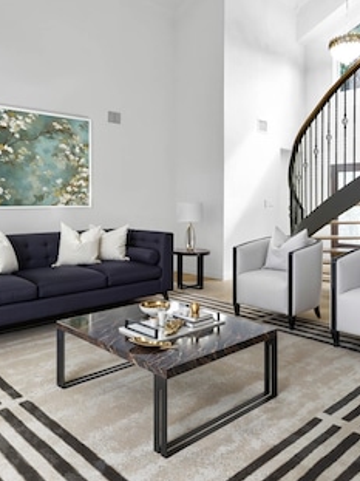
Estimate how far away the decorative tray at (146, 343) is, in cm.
241.0
